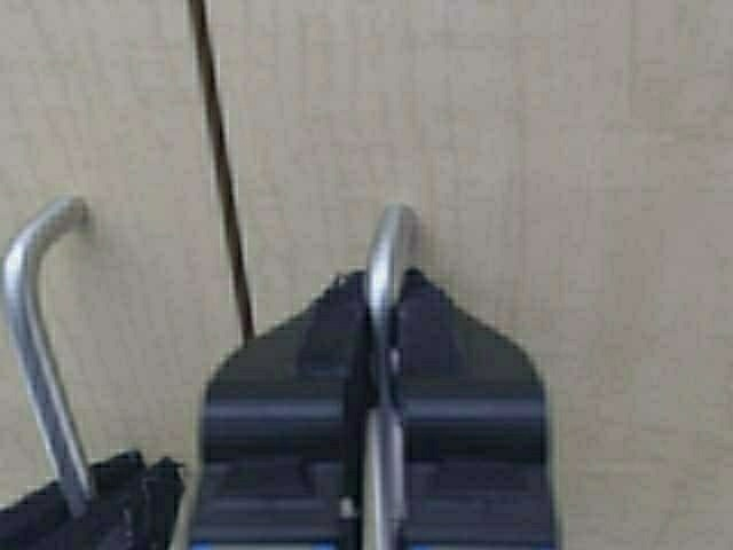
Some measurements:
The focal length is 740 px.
The z-distance from the camera to the surface at (x=353, y=243) is 17 cm.
The z-distance from the camera to the surface at (x=375, y=213) is 16 cm.
The z-distance from the camera to the surface at (x=376, y=194) is 16 cm.
The z-distance from the camera to the surface at (x=712, y=243) is 17 cm.
The z-distance from the camera to the surface at (x=433, y=248) is 17 cm.
Measured in 3D, the distance from the surface at (x=712, y=243) to the surface at (x=353, y=243) is 8 cm.
